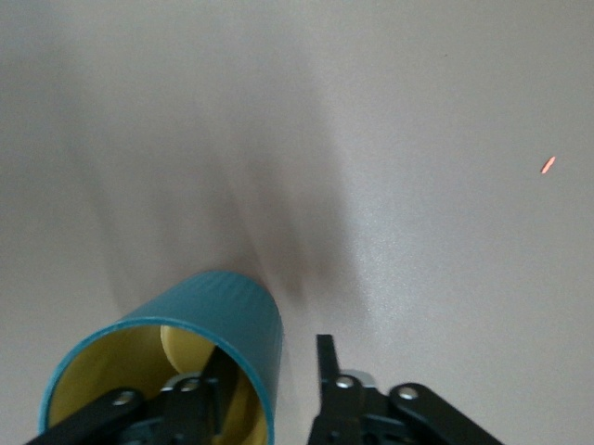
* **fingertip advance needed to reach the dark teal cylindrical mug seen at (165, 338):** 4.4 cm.
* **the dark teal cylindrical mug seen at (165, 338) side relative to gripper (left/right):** Left.
